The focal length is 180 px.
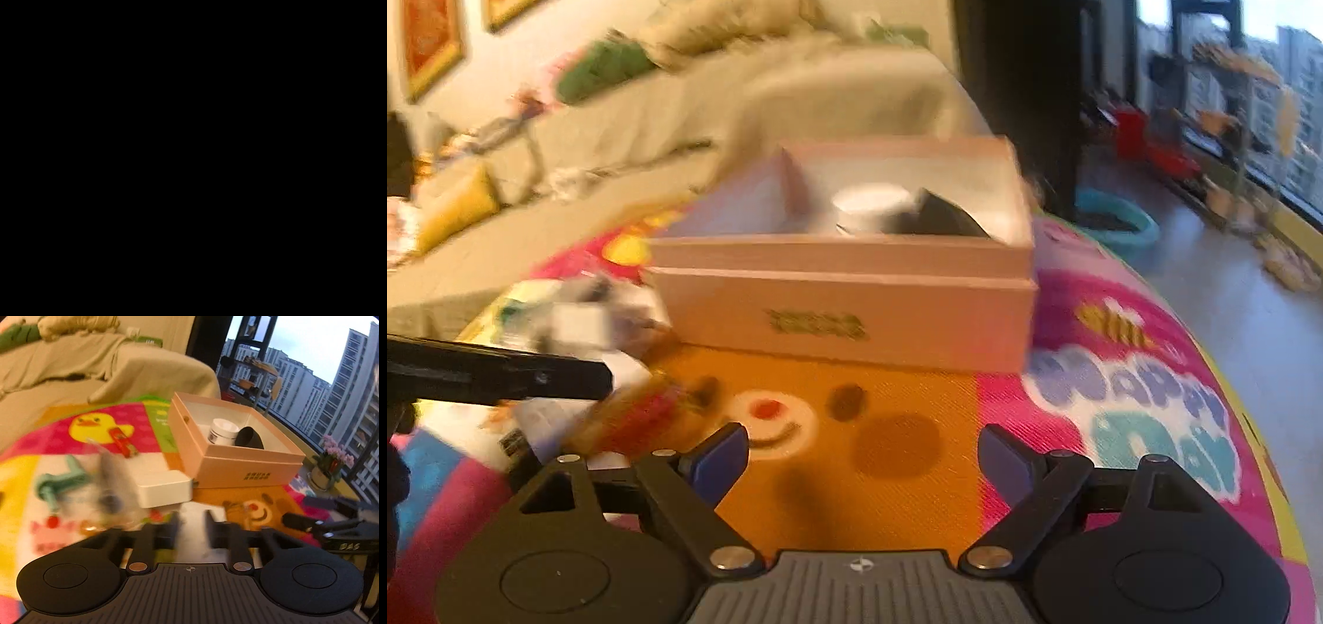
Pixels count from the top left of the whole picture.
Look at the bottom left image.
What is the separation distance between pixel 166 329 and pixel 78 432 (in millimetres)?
917

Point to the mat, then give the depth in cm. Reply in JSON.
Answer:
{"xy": [236, 496], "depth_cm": 24.0}

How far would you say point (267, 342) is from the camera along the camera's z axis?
196.0 centimetres

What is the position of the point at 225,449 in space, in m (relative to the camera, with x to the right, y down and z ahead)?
(0.041, -0.027, 0.199)

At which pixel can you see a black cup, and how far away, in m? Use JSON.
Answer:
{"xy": [249, 438], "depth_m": 0.323}

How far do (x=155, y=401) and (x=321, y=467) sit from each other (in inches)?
66.20

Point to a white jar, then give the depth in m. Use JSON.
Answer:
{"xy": [222, 431], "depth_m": 0.313}

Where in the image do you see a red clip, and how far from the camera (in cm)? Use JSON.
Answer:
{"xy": [123, 443], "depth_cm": 25.0}

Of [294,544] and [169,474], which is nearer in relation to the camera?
[294,544]

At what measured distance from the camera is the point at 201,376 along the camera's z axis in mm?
442

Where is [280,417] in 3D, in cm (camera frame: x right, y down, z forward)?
(124.9, -76.2, 214.8)

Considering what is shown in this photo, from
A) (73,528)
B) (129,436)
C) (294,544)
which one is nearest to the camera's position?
(294,544)

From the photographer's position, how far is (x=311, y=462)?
66.22 inches

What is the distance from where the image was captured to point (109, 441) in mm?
261

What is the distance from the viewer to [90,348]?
2.159 ft

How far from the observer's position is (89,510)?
163 mm

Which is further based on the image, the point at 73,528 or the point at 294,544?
the point at 73,528

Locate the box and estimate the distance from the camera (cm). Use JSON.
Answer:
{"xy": [227, 467], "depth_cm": 21.5}

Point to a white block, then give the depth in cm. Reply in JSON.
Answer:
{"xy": [164, 488], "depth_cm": 16.9}

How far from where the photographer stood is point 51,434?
233 millimetres

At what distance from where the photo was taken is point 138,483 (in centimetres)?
16.5

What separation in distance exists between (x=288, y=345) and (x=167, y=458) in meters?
2.807
